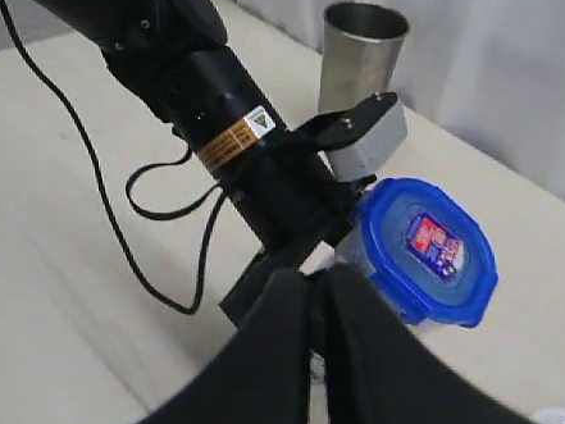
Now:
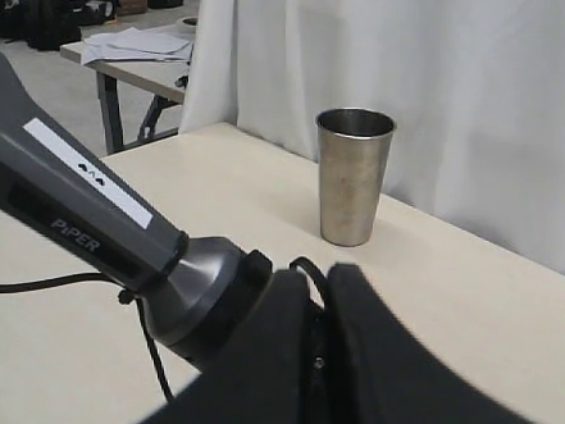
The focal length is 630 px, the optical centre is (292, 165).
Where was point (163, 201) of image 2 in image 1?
hidden
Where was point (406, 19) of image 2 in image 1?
out of view
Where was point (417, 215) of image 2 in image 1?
[417, 121]
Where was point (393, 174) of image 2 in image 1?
[400, 75]
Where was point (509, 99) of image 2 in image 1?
[536, 9]
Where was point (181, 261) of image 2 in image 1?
moved
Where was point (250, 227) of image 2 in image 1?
hidden
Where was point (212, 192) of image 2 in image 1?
hidden
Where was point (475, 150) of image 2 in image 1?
[490, 60]
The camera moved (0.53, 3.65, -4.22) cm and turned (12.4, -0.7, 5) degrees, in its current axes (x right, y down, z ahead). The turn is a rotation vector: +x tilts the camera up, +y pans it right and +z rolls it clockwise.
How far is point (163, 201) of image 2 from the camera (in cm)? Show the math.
Match in image 1: hidden, so can't triangulate
Depth by eye: about 82.3 cm
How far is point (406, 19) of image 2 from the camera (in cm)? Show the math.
Match in image 1: out of view, so can't triangulate
Depth by eye: about 76.0 cm
